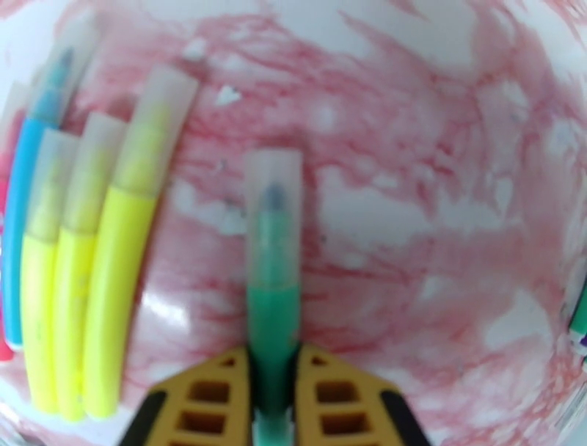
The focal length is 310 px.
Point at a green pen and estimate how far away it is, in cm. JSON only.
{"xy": [274, 169], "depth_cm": 7.8}
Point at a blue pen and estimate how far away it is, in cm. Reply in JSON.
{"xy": [76, 44], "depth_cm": 8.0}
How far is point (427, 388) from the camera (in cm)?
9.9
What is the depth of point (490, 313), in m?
0.096
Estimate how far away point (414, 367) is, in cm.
9.7
